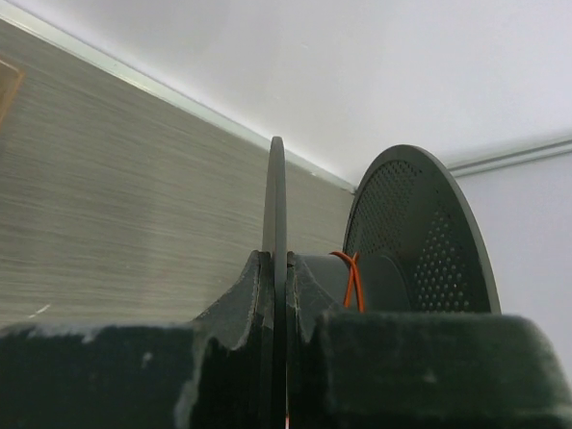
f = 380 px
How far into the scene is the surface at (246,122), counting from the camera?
About 28.4 in
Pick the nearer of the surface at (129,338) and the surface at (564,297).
The surface at (129,338)
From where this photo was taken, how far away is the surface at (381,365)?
About 1.3 in
